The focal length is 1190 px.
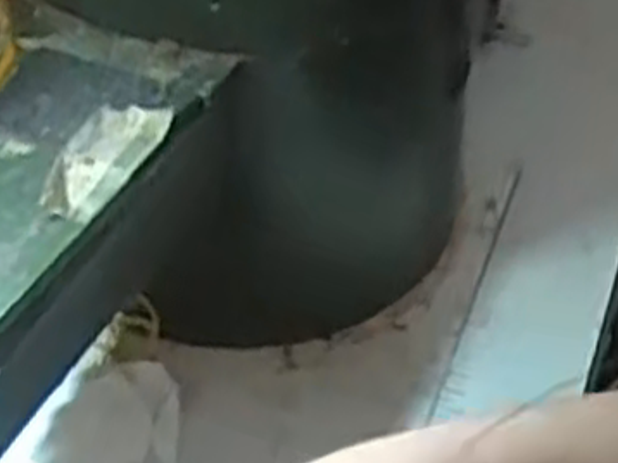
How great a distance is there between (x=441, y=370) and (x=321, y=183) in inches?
5.38

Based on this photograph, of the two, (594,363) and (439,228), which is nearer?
(594,363)

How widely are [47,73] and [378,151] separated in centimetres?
22.5

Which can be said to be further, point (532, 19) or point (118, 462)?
point (532, 19)

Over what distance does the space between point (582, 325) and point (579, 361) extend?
0.72 inches

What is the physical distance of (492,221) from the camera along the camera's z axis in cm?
64.1

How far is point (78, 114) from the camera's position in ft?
1.410

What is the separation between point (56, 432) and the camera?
534mm

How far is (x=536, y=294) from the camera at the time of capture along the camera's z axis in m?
0.601

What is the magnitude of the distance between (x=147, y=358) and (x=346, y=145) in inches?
5.96

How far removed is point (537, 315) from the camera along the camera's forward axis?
0.595 metres

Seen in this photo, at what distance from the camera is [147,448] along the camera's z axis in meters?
0.543

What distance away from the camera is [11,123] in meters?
0.429

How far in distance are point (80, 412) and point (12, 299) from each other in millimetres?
174

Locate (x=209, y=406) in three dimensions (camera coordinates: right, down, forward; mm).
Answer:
(-46, 80, 553)

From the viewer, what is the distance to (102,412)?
1.790ft

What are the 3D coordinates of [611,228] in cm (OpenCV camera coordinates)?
(15.2, -0.2, 60.9)

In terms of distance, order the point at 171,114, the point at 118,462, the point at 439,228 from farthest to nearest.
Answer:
1. the point at 439,228
2. the point at 118,462
3. the point at 171,114

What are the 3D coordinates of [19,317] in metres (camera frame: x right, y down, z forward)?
(-0.093, 0.028, 0.384)

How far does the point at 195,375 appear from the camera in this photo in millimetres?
567

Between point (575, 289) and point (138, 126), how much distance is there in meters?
0.266

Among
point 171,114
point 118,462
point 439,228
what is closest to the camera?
point 171,114

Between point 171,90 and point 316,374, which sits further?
point 316,374
